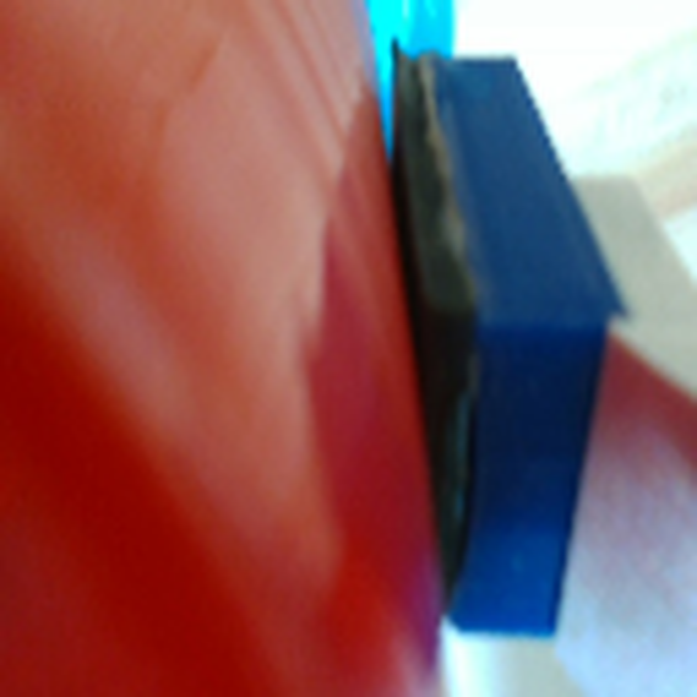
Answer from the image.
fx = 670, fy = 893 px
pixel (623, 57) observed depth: 32 cm.
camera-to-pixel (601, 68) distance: 32 cm.
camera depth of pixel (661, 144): 34 cm.
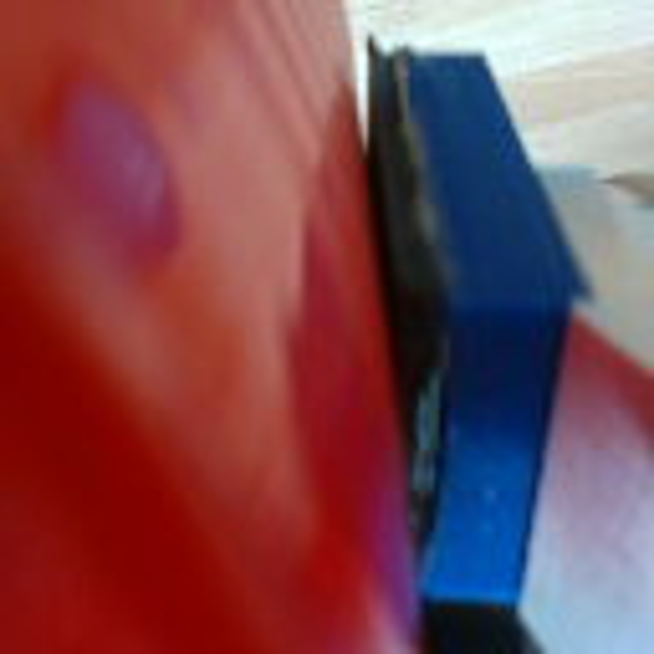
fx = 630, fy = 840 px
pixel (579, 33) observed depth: 44 cm.
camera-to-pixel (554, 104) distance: 47 cm.
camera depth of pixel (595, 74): 46 cm.
